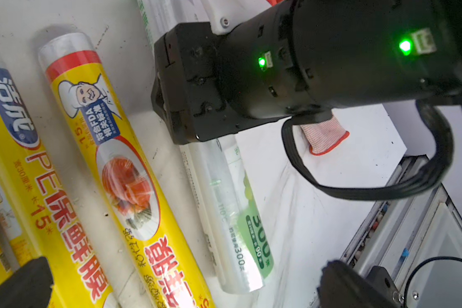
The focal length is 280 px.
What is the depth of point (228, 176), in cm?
22.0
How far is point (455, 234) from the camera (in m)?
0.428
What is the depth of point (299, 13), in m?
0.126
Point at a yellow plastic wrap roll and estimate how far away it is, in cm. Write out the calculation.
Location: (94, 114)
Opposite edges: (115, 219), (164, 196)
Span in pixels = √((164 - 115)² + (219 - 196)²) = 54 px
True span ≈ 3.6 cm
Depth = focal length × true span / span in pixels = 280 × 3.6 / 54 = 18.7 cm
